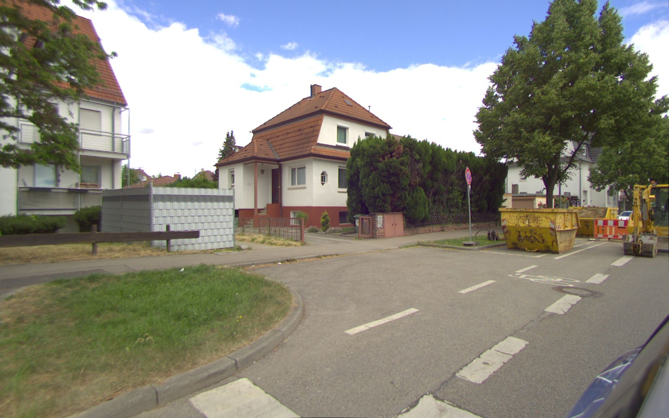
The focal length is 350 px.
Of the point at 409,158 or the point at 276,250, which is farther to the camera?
the point at 409,158

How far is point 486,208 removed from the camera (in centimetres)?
2260

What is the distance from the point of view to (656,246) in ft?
36.6

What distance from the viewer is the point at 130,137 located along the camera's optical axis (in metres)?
18.1

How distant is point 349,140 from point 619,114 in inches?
563

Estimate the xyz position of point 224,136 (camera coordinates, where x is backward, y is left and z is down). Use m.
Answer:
(-54.55, 16.58, -10.37)

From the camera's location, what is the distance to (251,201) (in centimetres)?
2272

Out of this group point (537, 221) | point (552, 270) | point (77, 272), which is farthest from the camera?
point (537, 221)

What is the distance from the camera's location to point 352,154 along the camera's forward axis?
18149mm

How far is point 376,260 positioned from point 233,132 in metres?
49.4

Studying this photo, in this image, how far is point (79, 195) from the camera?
16.3 m

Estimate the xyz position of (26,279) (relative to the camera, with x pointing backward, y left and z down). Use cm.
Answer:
(-591, 518, 122)

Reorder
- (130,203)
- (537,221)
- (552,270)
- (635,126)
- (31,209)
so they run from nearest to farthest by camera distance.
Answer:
(552,270)
(130,203)
(537,221)
(31,209)
(635,126)

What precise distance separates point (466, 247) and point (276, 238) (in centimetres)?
693

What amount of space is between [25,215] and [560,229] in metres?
21.9

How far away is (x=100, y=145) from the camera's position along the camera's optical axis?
1802cm

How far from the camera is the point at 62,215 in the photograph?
47.2 ft

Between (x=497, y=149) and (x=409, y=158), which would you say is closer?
(x=409, y=158)

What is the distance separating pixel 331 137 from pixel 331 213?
4541mm

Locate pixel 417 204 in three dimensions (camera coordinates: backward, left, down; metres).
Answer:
(-16.68, -4.23, -0.02)

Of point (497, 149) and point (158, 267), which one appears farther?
point (497, 149)

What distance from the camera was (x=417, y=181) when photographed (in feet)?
54.1

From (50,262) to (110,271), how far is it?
1832 millimetres
